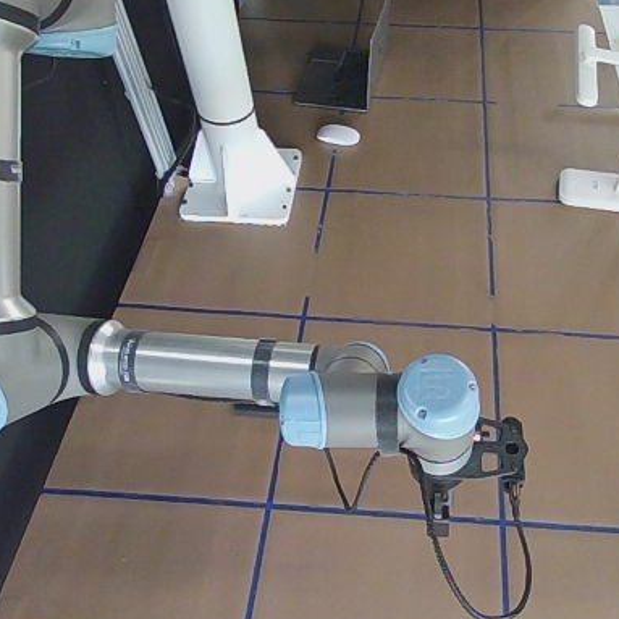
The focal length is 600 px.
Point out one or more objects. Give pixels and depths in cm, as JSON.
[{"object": "white computer mouse", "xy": [336, 134], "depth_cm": 157.1}, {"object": "grey laptop", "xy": [338, 80], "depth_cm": 173.8}, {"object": "white pedestal column", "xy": [238, 173], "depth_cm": 138.1}, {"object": "white desk lamp", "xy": [582, 188], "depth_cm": 145.2}]
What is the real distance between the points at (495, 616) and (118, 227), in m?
1.214
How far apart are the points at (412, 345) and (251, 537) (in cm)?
48.1
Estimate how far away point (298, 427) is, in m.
0.576
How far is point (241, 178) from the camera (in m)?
1.396
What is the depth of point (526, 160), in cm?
155.8
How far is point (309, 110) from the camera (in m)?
1.658
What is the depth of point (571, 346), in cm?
121.7
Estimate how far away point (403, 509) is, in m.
1.015
